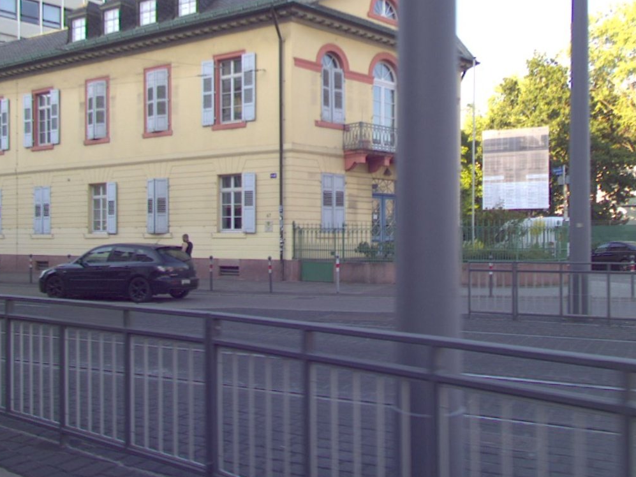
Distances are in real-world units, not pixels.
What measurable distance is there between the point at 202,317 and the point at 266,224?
10023 millimetres

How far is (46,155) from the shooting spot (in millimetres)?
27903

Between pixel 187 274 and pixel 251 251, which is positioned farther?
pixel 251 251

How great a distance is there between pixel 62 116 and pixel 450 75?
2714cm

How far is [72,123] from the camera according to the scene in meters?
27.0

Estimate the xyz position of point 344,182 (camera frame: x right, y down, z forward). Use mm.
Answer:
(929, -1960, 22670)

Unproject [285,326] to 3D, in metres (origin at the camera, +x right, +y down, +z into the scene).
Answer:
(-0.53, 1.37, 10.28)

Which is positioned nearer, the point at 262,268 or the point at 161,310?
the point at 161,310

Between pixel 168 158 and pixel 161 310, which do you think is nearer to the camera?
pixel 161 310

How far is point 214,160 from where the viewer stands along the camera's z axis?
2291cm

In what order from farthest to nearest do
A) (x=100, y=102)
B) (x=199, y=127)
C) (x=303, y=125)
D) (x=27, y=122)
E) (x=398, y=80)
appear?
(x=27, y=122) > (x=100, y=102) > (x=199, y=127) > (x=303, y=125) > (x=398, y=80)

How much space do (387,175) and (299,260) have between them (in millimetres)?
5443

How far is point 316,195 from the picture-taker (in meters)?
21.9

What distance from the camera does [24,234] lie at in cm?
2866

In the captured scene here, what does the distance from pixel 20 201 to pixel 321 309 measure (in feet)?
67.8

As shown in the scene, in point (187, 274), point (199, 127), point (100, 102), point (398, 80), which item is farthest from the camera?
point (100, 102)

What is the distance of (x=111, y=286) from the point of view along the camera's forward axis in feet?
51.0

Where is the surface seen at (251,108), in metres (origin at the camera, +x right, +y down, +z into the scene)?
(-2.31, -4.33, 21.92)

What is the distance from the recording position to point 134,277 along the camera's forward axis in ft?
50.4

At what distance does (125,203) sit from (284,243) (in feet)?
25.5

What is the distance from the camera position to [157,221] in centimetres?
2413

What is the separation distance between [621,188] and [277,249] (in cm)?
4614

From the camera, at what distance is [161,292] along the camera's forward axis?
15.1 meters
